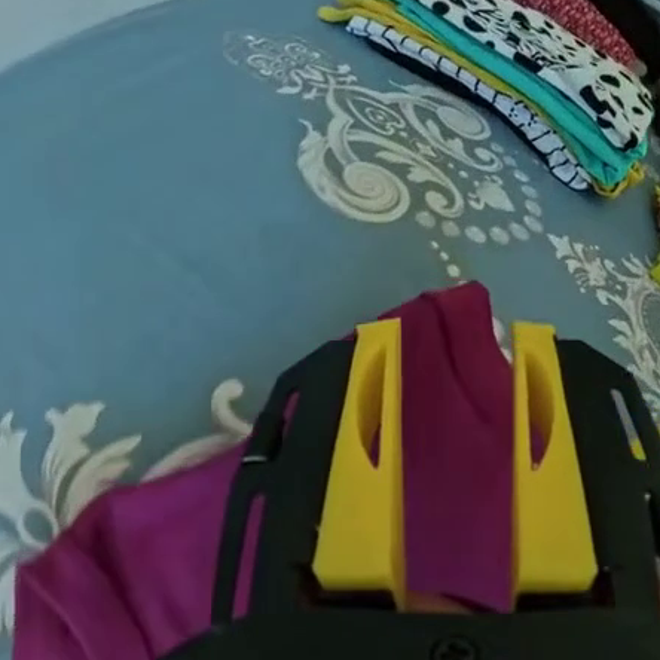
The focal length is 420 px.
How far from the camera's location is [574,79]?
1.050ft

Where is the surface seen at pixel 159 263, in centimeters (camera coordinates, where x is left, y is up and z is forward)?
(11.2, 4.2, 26.5)

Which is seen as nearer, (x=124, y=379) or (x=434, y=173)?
(x=124, y=379)

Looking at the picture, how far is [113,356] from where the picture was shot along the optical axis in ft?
0.765

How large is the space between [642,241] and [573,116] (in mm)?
181

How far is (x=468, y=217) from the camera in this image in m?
0.342

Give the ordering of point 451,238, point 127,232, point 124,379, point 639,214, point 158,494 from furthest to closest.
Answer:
point 639,214
point 451,238
point 127,232
point 124,379
point 158,494

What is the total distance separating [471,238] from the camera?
0.331 metres

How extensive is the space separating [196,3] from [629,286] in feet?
1.989

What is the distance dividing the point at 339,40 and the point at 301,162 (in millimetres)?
242

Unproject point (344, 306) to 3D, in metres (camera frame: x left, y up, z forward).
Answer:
(-0.009, 0.015, 0.277)

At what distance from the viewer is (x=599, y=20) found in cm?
55.2

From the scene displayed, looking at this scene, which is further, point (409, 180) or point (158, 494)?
point (409, 180)

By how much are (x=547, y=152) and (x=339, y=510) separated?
1.557 feet

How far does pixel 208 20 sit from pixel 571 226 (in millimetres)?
475

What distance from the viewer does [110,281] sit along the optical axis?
25.3 centimetres

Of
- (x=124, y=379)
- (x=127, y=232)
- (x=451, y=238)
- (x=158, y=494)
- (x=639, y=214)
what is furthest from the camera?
(x=639, y=214)

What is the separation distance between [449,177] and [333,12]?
0.290 metres

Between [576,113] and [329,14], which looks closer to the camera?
[576,113]

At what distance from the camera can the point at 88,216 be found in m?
0.270

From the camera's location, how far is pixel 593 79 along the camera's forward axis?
31.2cm

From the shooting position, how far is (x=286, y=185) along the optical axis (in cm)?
31.5

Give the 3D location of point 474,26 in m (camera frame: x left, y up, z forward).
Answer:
(-0.132, 0.329, 0.361)
